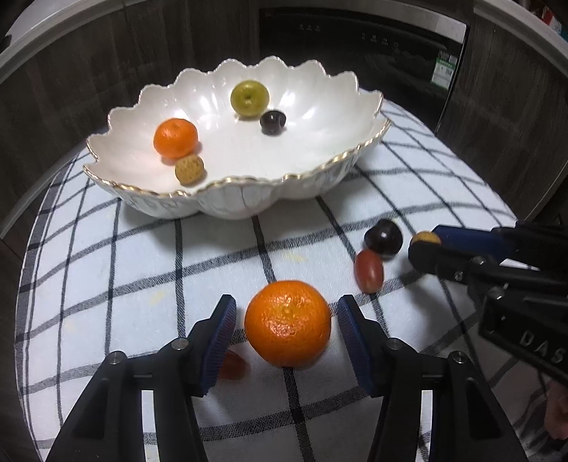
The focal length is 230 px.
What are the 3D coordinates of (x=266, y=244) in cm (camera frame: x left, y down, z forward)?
(1.2, 0.9, 16.3)

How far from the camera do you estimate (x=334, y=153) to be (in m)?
0.205

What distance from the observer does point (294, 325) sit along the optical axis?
0.320ft

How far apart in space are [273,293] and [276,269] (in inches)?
1.70

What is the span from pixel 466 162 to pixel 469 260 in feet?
1.637

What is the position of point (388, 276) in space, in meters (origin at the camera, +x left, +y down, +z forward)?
(-0.071, 0.030, 0.145)

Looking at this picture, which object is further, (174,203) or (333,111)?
(333,111)

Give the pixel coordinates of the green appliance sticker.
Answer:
(444, 69)

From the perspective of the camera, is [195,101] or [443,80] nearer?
[195,101]

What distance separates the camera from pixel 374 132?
6.00 inches

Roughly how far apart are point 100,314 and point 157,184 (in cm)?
12.1

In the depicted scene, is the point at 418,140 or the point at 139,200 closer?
the point at 139,200

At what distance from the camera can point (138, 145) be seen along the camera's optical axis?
20.5cm

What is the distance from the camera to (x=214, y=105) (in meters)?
0.270

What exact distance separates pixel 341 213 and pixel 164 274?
0.141 meters

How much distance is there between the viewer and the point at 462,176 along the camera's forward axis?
210 millimetres

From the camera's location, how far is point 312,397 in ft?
0.329

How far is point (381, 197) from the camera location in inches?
7.50
